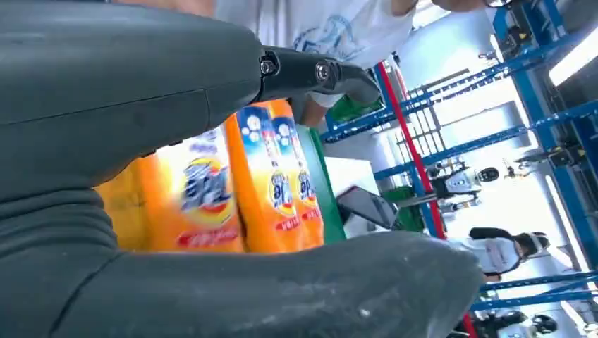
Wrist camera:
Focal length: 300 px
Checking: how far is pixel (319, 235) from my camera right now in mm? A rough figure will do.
483 mm.
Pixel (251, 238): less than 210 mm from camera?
No
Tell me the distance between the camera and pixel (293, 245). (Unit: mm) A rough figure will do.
Maybe 406 mm.
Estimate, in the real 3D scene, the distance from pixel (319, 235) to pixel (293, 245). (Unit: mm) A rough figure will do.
That's roughly 87 mm.
